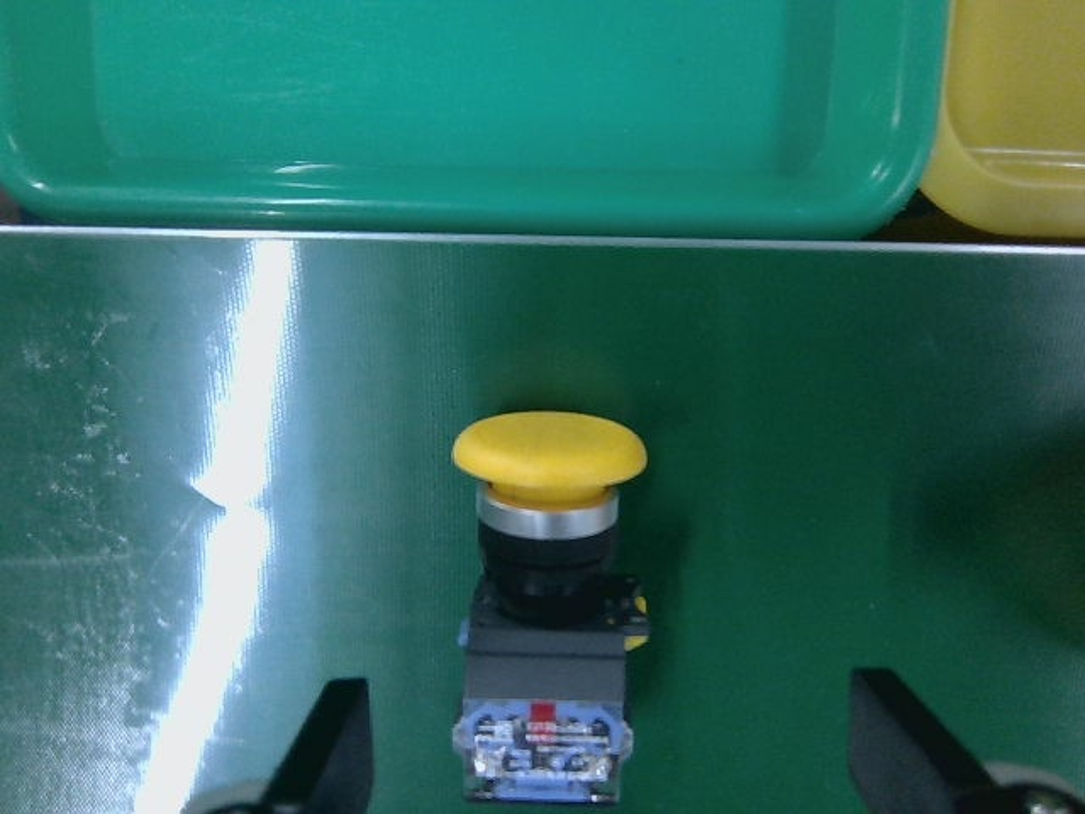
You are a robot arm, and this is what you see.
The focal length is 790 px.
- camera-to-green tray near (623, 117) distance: 8.8 inches
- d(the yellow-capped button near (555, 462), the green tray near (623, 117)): 4.6 inches
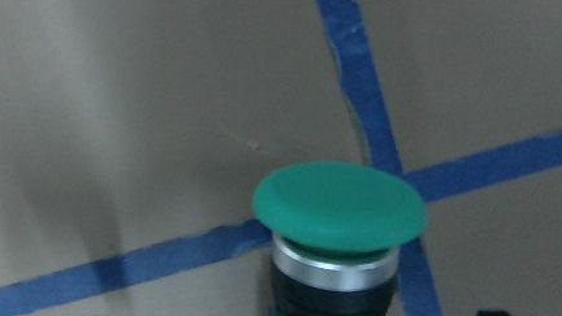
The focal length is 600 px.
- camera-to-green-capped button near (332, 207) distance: 5.2 inches
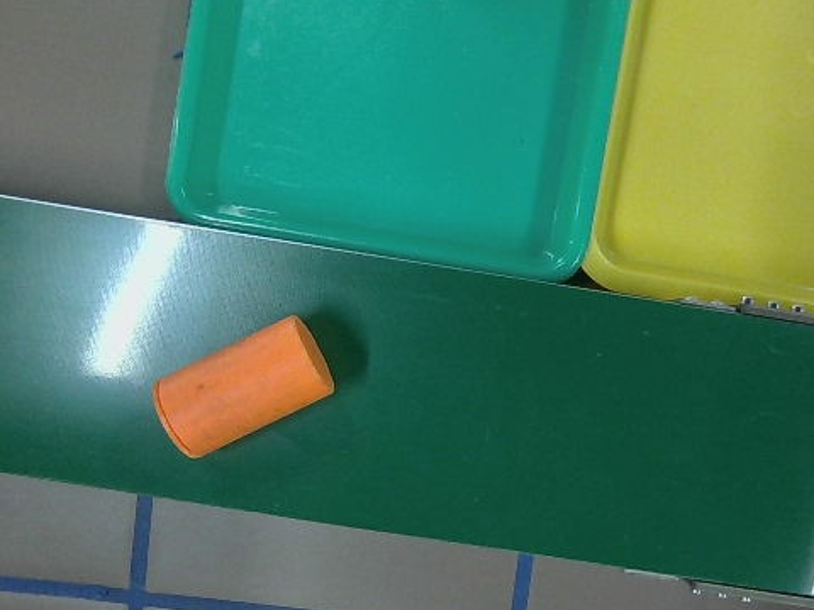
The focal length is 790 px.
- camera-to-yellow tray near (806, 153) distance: 19.3 inches
